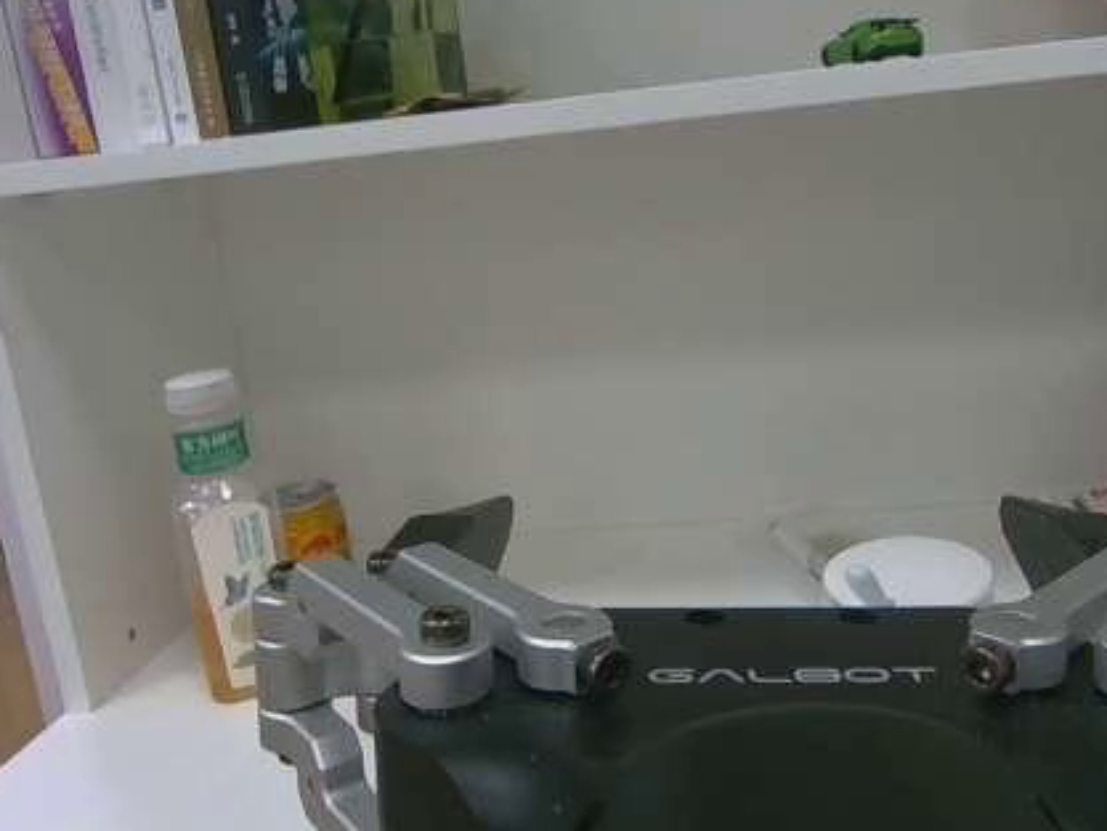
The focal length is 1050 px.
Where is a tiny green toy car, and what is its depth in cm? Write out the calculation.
Pixel: (874, 38)
Edge pixels: (830, 44), (923, 36)
Size in the image = sqrt((923 - 830)^2 + (44 - 36)^2) = 93 px
Physical size: about 5.5 cm
Depth = focal length * physical size / size in the image = 1050 * 5.5 / 93 = 62.1 cm
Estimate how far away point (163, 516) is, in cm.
74.3
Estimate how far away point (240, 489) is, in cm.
64.2
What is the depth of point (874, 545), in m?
0.56
